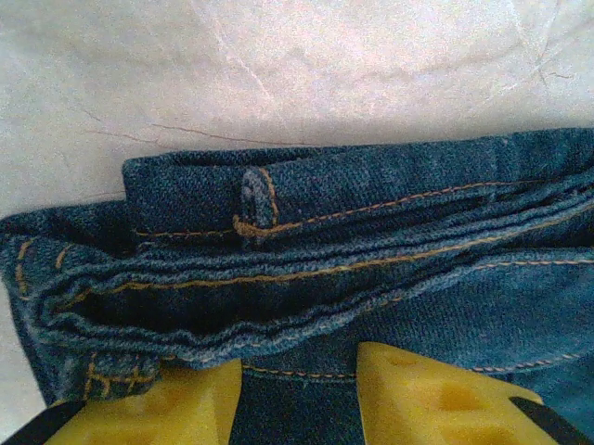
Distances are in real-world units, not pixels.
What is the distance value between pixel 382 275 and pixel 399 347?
0.021 m

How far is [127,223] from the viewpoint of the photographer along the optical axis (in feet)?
0.240

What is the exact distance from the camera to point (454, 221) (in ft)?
0.281

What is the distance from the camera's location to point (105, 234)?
0.238 feet

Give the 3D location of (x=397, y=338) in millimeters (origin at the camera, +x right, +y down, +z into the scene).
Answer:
(26, 28, 89)

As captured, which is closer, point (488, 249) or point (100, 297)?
point (100, 297)

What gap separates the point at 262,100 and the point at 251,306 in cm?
4.2

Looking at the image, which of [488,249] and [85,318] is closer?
[85,318]

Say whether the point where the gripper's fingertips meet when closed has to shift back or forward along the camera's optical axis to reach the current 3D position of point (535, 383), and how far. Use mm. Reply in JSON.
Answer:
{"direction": "forward", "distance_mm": 22}

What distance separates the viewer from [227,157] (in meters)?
0.074

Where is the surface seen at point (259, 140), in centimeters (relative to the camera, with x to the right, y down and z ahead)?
(-0.7, -1.8, 7.7)

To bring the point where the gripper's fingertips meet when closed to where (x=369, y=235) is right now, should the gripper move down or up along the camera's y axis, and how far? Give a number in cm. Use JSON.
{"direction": "up", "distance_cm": 3.3}

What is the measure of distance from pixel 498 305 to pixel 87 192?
0.100 m

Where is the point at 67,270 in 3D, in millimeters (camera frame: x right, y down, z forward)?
(-40, 8, 65)

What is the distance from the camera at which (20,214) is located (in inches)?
2.62

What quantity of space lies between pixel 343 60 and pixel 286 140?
20 mm

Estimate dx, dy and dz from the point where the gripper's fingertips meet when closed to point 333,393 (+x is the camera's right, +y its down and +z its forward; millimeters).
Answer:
(10, 8, 0)

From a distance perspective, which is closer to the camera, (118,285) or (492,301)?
(118,285)

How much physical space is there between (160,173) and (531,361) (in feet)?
0.360

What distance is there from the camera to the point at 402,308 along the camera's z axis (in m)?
0.088

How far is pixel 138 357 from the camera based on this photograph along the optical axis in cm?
6.5

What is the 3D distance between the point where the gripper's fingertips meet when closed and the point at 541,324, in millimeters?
70

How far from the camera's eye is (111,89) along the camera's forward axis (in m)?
0.063

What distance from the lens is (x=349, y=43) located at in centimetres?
7.4

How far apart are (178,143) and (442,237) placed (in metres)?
0.061
